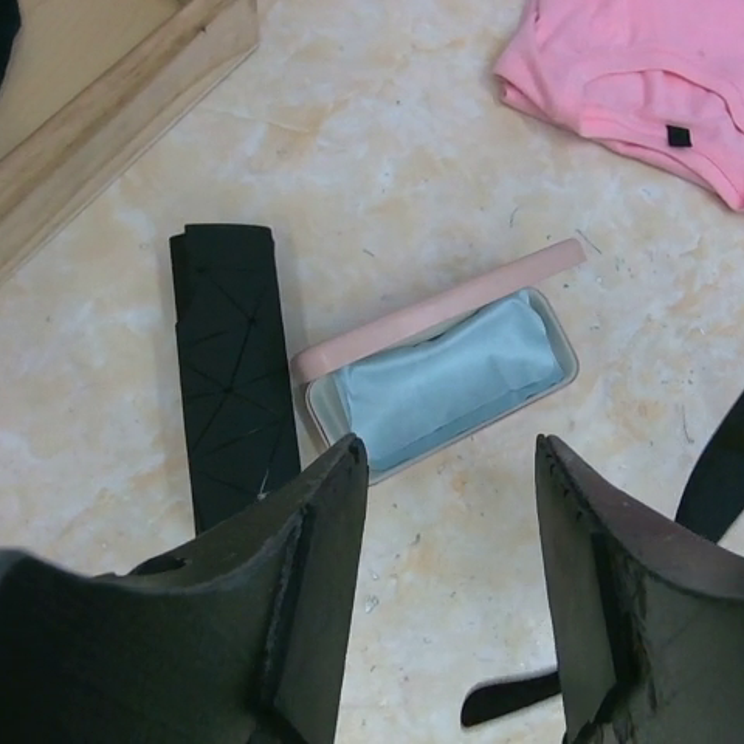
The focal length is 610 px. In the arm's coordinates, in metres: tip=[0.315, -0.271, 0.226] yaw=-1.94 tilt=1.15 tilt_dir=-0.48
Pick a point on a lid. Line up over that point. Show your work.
Lid: pixel (386, 332)
Where the gripper would land: (368, 501)
Offset right in the picture ≈ -0.003 m
Offset up in the picture ≈ 0.072 m
Picture right, in the arm's axes = (cos(yaw), sin(yaw)) = (cos(-1.94), sin(-1.94)) = (-0.361, -0.933)
Picture up, in the arm's axes = (-sin(yaw), cos(yaw)) = (0.933, -0.361)
Move = offset right × picture right + offset up × picture up = -0.003 × (-0.361, -0.933) + 0.072 × (0.933, -0.361) = (0.068, -0.023) m
Target = tip + move = (0.315, -0.271) + (0.068, -0.023) = (0.383, -0.294) m
Length of the move = √(0.068² + (-0.023)²) = 0.072 m
Lined up before moving (within 0.02 m)? 0.072 ≥ 0.02, so no
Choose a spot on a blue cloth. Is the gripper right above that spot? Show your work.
Blue cloth: pixel (417, 396)
Where the gripper would land: (368, 501)
Offset right in the picture ≈ 0.026 m
Offset up in the picture ≈ 0.061 m
Picture right, in the arm's axes = (cos(yaw), sin(yaw)) = (cos(-1.94), sin(-1.94)) = (-0.361, -0.933)
Picture up, in the arm's axes = (-sin(yaw), cos(yaw)) = (0.933, -0.361)
Move = offset right × picture right + offset up × picture up = 0.026 × (-0.361, -0.933) + 0.061 × (0.933, -0.361) = (0.048, -0.046) m
Target = tip + move = (0.315, -0.271) + (0.048, -0.046) = (0.363, -0.317) m
Length of the move = √(0.048² + (-0.046)²) = 0.066 m
Lined up (within 0.02 m)? 0.066 ≥ 0.02, so no
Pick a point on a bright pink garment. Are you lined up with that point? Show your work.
Bright pink garment: pixel (614, 70)
Where the gripper would land: (368, 501)
Offset right in the picture ≈ 0.163 m
Offset up in the picture ≈ 0.305 m
Picture right, in the arm's axes = (cos(yaw), sin(yaw)) = (cos(-1.94), sin(-1.94)) = (-0.361, -0.933)
Picture up, in the arm's axes = (-sin(yaw), cos(yaw)) = (0.933, -0.361)
Move = offset right × picture right + offset up × picture up = 0.163 × (-0.361, -0.933) + 0.305 × (0.933, -0.361) = (0.226, -0.262) m
Target = tip + move = (0.315, -0.271) + (0.226, -0.262) = (0.541, -0.533) m
Length of the move = √(0.226² + (-0.262)²) = 0.346 m
Lined up (within 0.02 m)? 0.346 ≥ 0.02, so no
